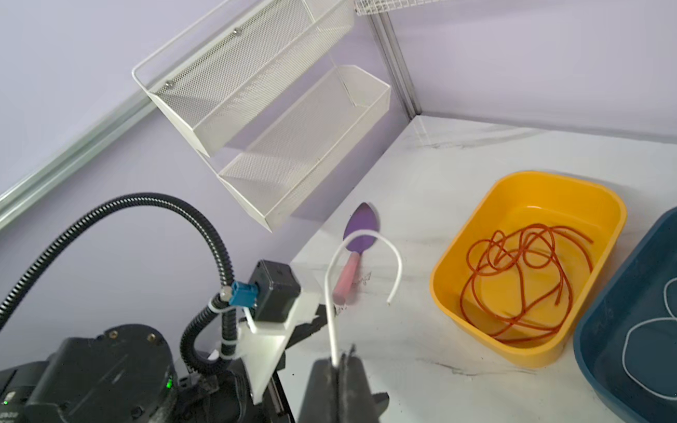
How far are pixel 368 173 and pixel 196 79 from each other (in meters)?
0.449

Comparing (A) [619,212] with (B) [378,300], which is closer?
(A) [619,212]

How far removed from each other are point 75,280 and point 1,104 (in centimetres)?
25.7

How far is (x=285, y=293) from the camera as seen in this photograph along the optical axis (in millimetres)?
253

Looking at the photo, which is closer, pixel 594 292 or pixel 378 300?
pixel 594 292

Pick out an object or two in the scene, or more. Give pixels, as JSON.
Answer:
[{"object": "white cable", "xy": [330, 307]}]

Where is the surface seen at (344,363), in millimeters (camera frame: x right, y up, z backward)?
(1, -36, -93)

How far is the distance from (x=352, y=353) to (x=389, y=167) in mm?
388

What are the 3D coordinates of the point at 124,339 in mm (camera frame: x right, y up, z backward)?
(-130, -71, -217)

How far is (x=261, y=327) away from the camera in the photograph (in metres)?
0.262

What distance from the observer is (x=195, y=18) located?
1.792 ft

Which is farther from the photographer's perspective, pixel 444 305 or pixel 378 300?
pixel 378 300

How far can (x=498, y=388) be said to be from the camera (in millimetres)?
431

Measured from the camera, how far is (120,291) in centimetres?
59.8

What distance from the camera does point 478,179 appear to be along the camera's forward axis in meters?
0.639

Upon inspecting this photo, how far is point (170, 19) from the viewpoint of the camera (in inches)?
20.66

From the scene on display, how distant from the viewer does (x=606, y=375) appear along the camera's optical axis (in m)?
0.388

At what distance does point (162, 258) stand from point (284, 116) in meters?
0.325
